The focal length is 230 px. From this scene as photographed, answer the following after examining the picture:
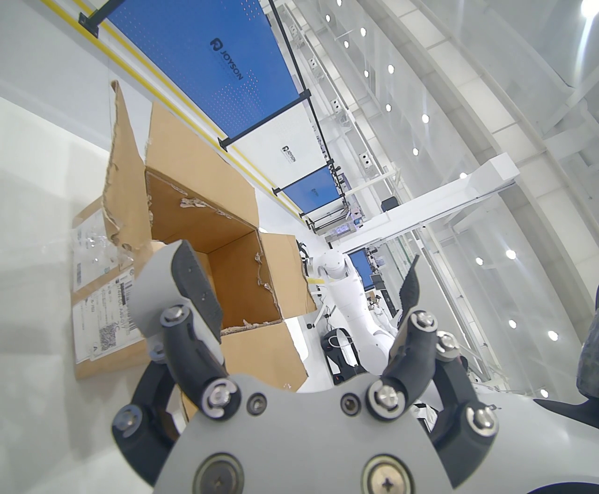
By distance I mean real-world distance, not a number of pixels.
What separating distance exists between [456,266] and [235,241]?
8150mm

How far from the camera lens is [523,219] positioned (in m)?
5.804

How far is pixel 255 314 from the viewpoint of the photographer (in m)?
0.519

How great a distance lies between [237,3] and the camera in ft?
4.786

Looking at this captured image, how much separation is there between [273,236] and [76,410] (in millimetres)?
480

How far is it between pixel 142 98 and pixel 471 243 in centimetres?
847.0

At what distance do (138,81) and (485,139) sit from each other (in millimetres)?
7961

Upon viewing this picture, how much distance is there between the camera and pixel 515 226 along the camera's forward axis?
617.9 cm

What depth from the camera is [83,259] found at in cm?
29.7

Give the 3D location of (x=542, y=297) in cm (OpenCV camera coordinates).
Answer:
(631.1, 134.0, 548.1)

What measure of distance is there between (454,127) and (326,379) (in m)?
7.958

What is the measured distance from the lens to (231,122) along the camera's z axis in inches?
92.29

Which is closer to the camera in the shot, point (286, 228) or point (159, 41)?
point (159, 41)

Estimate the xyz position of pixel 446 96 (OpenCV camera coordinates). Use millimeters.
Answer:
(4150, -4473, 6315)

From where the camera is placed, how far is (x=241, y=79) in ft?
6.462

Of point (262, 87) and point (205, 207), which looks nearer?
point (205, 207)

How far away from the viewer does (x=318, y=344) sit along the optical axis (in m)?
2.853

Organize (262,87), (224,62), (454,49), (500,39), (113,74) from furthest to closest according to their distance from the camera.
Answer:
(454,49), (500,39), (262,87), (224,62), (113,74)

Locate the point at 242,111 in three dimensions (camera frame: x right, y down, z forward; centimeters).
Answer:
(-65.7, -140.8, 225.9)

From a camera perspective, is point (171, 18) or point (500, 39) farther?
point (500, 39)

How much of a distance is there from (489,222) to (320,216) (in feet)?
18.034

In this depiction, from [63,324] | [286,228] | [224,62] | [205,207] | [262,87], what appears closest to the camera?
[63,324]

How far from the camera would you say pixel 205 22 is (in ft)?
4.918
